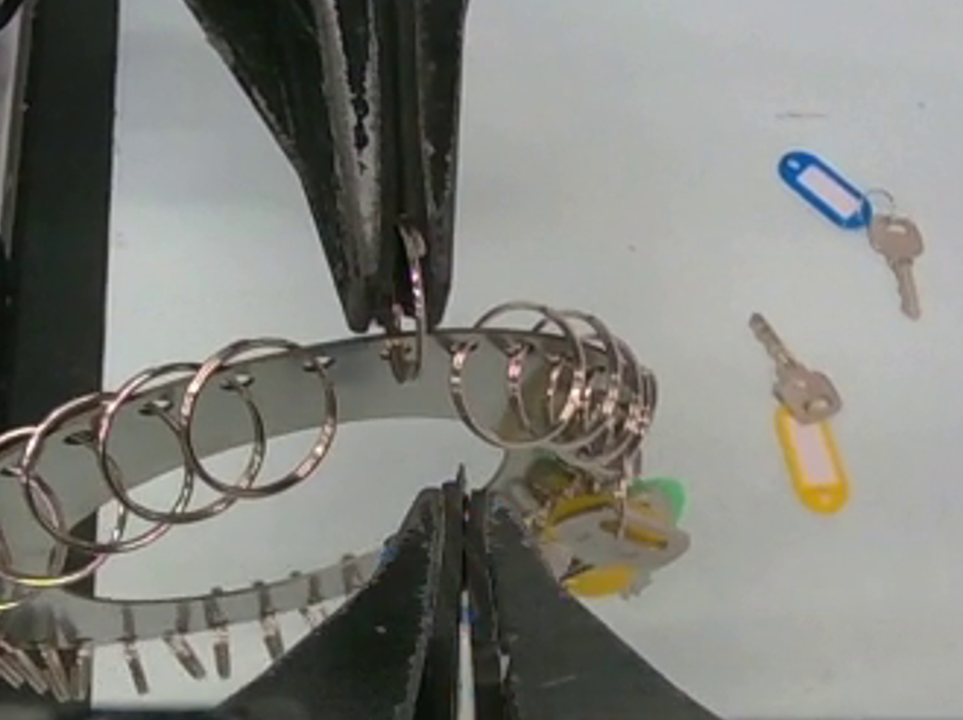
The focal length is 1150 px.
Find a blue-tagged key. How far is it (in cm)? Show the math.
Pixel: (823, 188)
Endpoints: (783, 156), (867, 223)
Apparent span = √((867 − 783)² + (223 − 156)²) = 107 px
Real span ≈ 4.9 cm
Depth = focal length × real span ÷ apparent span = 1150 × 4.9 ÷ 107 = 52.7 cm
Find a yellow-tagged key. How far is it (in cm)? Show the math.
Pixel: (818, 472)
Endpoints: (803, 425), (829, 512)
Apparent span = √((829 − 803)² + (512 − 425)²) = 91 px
Real span ≈ 3.6 cm
Depth = focal length × real span ÷ apparent span = 1150 × 3.6 ÷ 91 = 45.5 cm
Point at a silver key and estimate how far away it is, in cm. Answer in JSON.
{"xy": [803, 390], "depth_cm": 46.6}
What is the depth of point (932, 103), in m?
0.555
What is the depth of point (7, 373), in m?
0.424
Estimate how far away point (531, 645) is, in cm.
9.3
